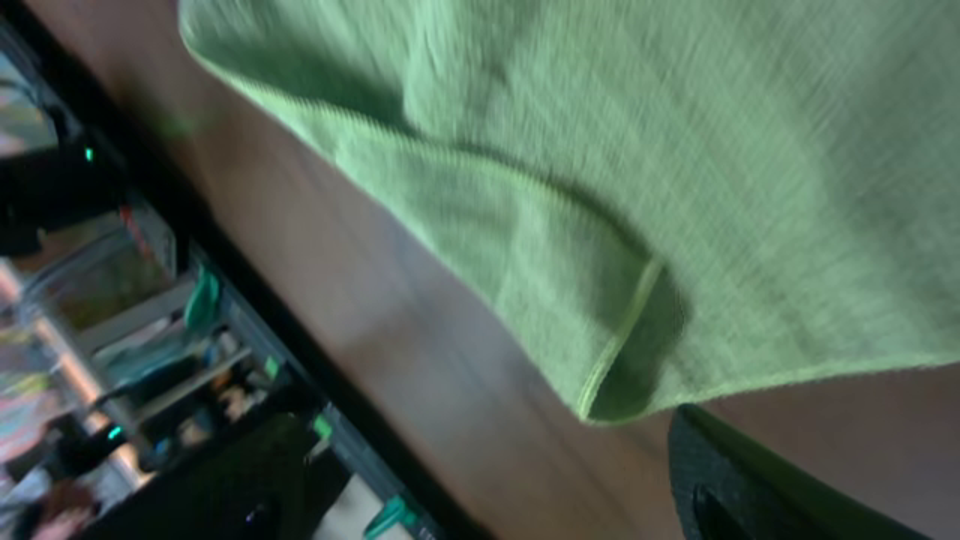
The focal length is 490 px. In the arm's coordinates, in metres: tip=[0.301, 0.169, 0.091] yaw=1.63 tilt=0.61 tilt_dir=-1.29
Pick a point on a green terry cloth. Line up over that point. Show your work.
Green terry cloth: at (668, 165)
Spot straight below the gripper: (651, 232)
Error right in the picture ≈ 0.001 m
Error up in the picture ≈ 0.025 m
Picture right, in the arm's axes = (cos(yaw), sin(yaw)) = (cos(1.63), sin(1.63)) = (-0.059, 0.998)
Picture up, in the arm's axes = (-sin(yaw), cos(yaw)) = (-0.998, -0.059)
Move = error right * picture right + error up * picture up = 0.001 * (-0.059, 0.998) + 0.025 * (-0.998, -0.059) = (-0.025, 0.000) m
Target = tip + move = (0.301, 0.169) + (-0.025, 0.000) = (0.276, 0.169) m
Length of the move = sqrt((-0.025)^2 + 0.000^2) = 0.025 m
Lined up already (within 0.02 m)? 0.025 >= 0.02, so no
